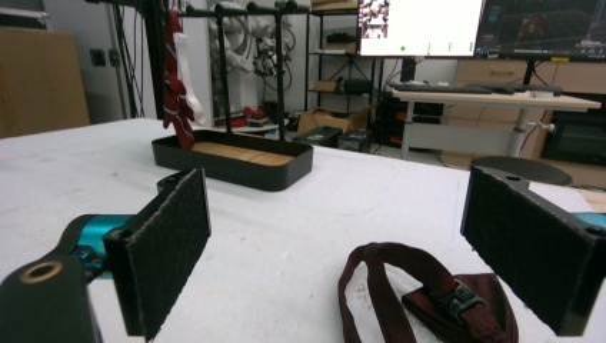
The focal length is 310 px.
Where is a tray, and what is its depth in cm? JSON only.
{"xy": [262, 153], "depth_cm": 42.7}
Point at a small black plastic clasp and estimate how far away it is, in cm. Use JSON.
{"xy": [462, 299], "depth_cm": 16.0}
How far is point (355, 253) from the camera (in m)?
0.204
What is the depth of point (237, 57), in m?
2.891
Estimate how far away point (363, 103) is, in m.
3.232
